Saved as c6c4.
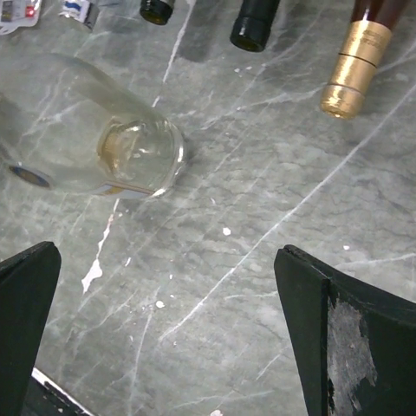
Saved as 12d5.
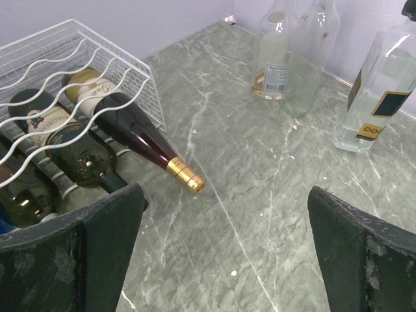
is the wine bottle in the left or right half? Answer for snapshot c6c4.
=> right
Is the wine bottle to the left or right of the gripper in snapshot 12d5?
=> left
